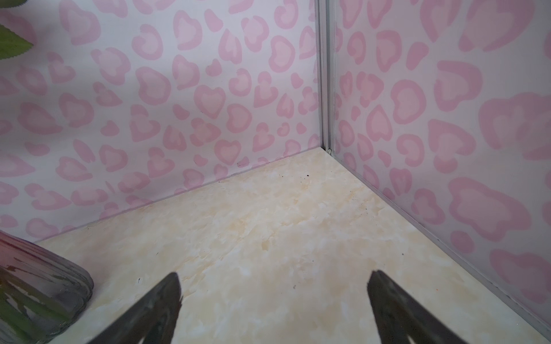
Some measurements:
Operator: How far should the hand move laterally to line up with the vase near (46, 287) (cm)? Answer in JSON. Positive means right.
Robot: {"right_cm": -31.2}
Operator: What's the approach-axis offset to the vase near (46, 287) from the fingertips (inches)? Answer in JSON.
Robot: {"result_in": 4.4}
